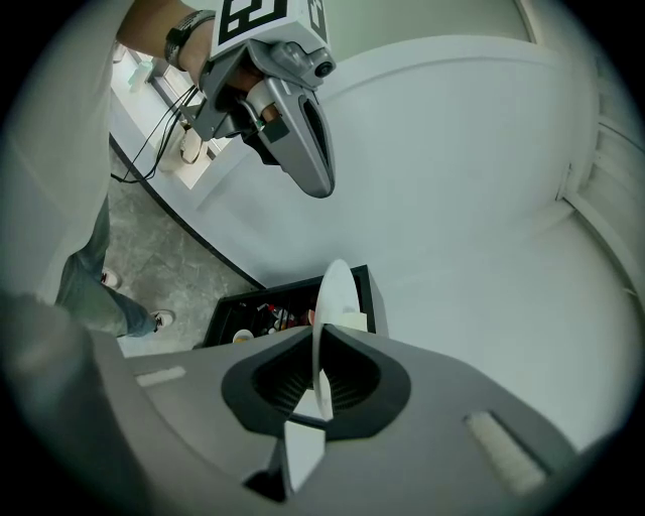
Question: the depth at the spot at [219, 204]?
Options: 0.701 m | 0.469 m | 0.313 m | 1.050 m
Answer: 0.701 m

Question: Estimate depth: the spot at [185, 234].
Options: 0.565 m | 0.862 m | 1.313 m | 2.001 m
Answer: 0.862 m

Question: Is the spot at [413, 186] more than 1 m from where the picture was taken?
Options: No | Yes
Answer: No

